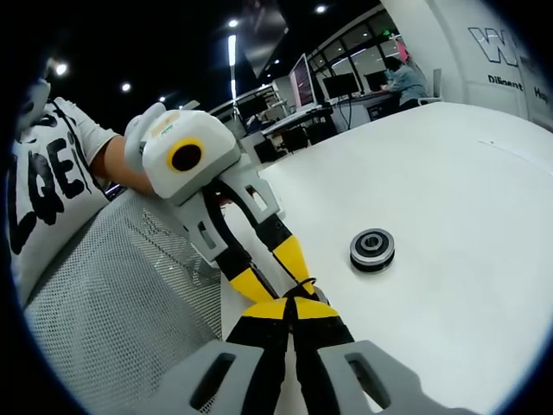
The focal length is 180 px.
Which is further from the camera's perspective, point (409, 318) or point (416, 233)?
point (416, 233)

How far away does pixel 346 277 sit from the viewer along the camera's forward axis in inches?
5.97

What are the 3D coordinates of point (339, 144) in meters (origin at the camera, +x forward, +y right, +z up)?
(0.479, 0.155, 0.189)

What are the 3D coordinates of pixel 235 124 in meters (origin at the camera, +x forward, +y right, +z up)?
(3.971, -1.193, 2.119)

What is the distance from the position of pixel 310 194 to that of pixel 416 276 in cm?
21.8

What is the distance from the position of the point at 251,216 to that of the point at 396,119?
0.653m

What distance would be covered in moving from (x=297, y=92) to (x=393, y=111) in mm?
1550

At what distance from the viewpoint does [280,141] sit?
3506 millimetres

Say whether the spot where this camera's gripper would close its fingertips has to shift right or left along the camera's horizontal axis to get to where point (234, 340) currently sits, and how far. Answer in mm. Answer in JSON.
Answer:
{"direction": "left", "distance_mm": 24}

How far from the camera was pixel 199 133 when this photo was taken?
4.15 inches

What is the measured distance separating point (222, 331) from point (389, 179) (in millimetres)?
297

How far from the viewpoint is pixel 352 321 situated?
115 millimetres

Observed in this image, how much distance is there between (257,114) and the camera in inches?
129.58

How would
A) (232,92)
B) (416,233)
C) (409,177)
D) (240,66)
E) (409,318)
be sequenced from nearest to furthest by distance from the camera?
1. (409,318)
2. (416,233)
3. (409,177)
4. (240,66)
5. (232,92)

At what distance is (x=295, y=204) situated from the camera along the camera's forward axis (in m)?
0.301

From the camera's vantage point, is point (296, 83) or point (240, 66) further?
point (240, 66)

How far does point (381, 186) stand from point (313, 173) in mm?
167

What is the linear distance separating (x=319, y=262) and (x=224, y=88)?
4961 mm

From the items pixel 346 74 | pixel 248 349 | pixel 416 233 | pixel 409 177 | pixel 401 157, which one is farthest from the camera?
pixel 346 74

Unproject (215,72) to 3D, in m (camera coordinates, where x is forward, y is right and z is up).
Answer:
(2.932, -1.514, 3.053)

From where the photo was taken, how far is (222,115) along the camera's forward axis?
13.464ft

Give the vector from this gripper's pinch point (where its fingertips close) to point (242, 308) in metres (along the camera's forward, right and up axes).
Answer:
(0.043, -0.048, -0.040)

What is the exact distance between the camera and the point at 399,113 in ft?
1.878

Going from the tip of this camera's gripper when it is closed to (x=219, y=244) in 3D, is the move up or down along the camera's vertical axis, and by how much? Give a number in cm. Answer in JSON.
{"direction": "up", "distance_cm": 3.6}

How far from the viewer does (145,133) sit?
0.103 meters

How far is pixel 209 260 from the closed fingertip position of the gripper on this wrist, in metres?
0.068
